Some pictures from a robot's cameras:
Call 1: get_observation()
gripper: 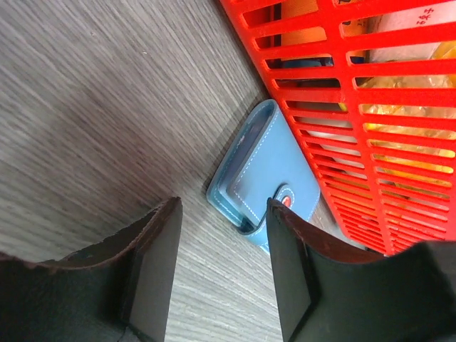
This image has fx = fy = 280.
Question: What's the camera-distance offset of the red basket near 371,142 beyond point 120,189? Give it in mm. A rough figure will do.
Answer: 40 millimetres

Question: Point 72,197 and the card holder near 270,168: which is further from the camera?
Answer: The card holder near 270,168

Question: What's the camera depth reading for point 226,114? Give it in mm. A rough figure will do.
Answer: 174 millimetres

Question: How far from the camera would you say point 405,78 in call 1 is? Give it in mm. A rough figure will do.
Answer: 131 millimetres

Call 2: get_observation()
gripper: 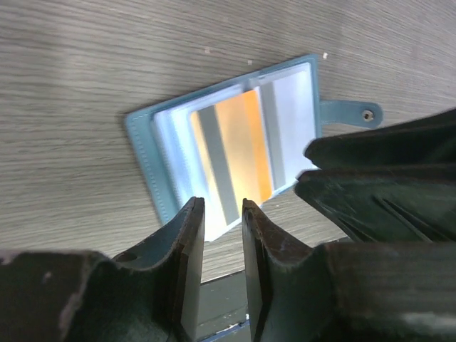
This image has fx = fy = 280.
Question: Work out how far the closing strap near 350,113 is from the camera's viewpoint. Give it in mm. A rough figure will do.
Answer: 222 millimetres

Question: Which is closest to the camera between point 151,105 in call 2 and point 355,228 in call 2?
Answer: Point 355,228 in call 2

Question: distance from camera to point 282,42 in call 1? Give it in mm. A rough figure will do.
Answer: 151 millimetres

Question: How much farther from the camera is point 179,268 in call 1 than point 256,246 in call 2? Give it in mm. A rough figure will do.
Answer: 79 millimetres

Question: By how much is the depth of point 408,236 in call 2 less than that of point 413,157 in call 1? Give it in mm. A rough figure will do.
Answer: 30 millimetres

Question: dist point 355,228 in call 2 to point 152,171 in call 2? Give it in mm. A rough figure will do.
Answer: 117 millimetres

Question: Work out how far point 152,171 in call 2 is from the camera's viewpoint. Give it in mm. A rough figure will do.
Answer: 170 millimetres

